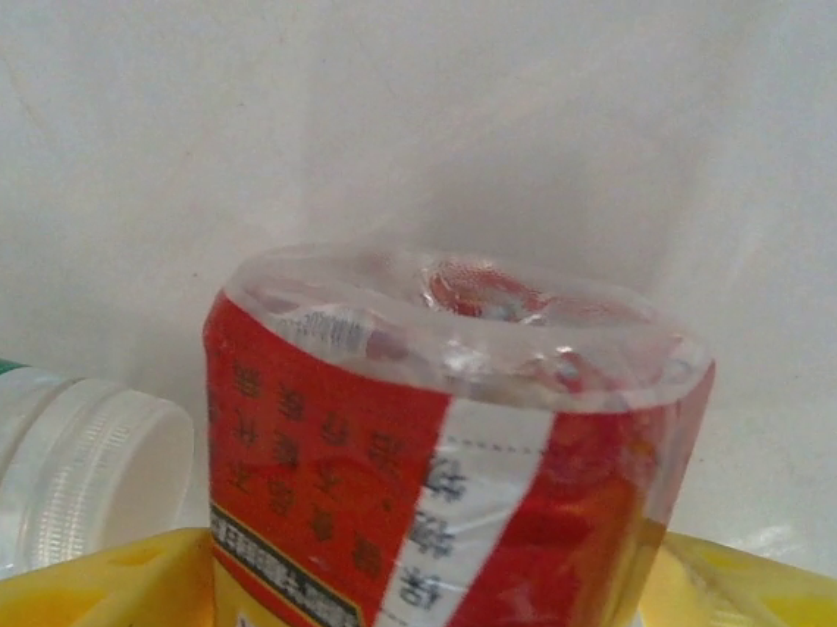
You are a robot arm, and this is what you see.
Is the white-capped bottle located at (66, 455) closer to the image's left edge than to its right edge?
yes
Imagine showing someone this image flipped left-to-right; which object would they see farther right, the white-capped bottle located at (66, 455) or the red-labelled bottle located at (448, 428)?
the white-capped bottle
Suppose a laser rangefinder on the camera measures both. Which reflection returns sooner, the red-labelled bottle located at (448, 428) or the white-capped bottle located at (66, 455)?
the red-labelled bottle
